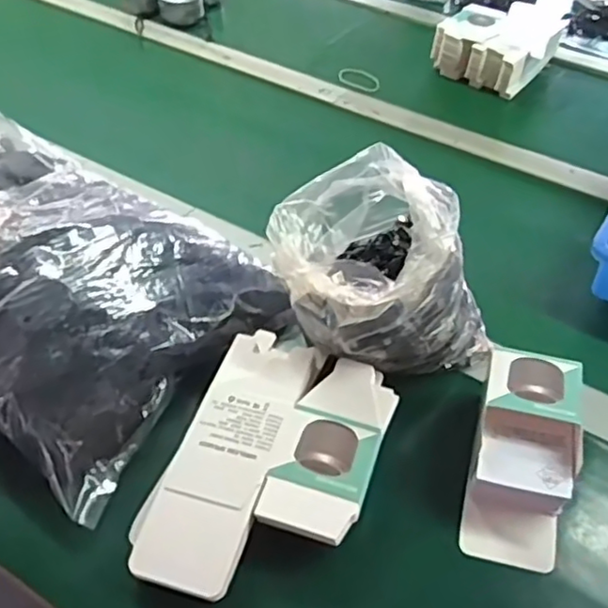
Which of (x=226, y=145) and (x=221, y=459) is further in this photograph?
(x=226, y=145)

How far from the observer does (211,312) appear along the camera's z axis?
610 millimetres

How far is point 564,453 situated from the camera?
489 millimetres

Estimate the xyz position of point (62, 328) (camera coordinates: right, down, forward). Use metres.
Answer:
(-0.199, 0.019, 0.569)

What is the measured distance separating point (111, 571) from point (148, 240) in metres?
0.293

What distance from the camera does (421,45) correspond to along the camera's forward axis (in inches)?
42.19

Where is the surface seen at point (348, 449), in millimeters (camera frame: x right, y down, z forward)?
(36, 114, 513)

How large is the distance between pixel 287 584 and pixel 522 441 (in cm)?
20.9

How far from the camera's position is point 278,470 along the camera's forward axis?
19.94 inches

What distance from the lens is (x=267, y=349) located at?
1.989 ft

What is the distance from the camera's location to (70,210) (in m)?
0.677

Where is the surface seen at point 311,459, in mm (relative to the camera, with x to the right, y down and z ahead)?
(8, 120, 510)

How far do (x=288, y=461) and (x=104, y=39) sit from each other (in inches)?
35.99

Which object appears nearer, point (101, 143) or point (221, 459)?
point (221, 459)

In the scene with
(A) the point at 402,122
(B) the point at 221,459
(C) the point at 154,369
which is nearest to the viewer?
(B) the point at 221,459

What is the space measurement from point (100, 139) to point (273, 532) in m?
0.693

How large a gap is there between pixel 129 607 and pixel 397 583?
0.193m

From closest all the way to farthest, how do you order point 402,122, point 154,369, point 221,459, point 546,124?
point 221,459 → point 154,369 → point 402,122 → point 546,124

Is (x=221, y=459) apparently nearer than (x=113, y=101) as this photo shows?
Yes

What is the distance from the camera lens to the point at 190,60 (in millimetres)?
1067

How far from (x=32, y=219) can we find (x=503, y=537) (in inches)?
20.81

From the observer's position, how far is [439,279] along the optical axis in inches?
21.07

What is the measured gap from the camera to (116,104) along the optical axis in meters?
1.033
